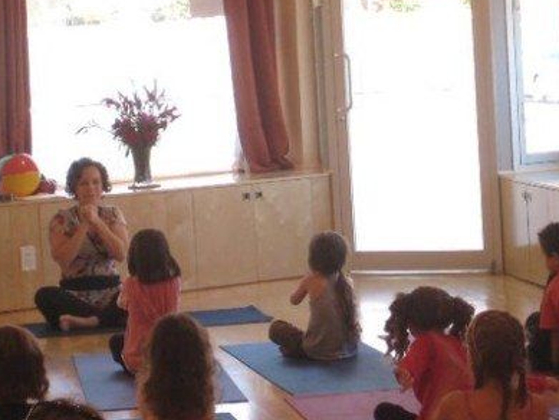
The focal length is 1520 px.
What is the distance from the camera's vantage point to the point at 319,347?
702 cm

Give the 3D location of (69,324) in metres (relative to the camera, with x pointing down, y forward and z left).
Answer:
(0.60, 8.11, 1.11)

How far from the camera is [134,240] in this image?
6795 mm

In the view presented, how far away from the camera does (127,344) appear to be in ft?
22.5

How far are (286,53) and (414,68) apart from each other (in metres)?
0.90

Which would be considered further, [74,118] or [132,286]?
[74,118]

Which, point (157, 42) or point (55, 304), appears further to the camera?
point (157, 42)

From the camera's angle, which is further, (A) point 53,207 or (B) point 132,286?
(A) point 53,207

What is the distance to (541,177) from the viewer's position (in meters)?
8.88

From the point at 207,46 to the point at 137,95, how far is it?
654 millimetres

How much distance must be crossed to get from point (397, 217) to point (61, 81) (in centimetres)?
226

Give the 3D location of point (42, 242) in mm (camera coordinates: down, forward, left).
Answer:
(183, 8768, 1353)

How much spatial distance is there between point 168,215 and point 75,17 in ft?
4.77

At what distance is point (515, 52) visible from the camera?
9.19 meters

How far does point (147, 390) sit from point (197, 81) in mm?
4980

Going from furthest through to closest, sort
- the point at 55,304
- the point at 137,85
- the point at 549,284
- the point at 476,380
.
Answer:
the point at 137,85 → the point at 55,304 → the point at 549,284 → the point at 476,380

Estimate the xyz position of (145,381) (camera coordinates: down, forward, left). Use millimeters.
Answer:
(561, 5015, 436)

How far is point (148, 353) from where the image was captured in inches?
197

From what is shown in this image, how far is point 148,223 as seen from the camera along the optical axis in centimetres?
900

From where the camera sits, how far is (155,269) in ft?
22.0

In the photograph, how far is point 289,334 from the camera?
712 cm

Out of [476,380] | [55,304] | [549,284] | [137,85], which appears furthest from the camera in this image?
[137,85]

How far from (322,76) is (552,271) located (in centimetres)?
317
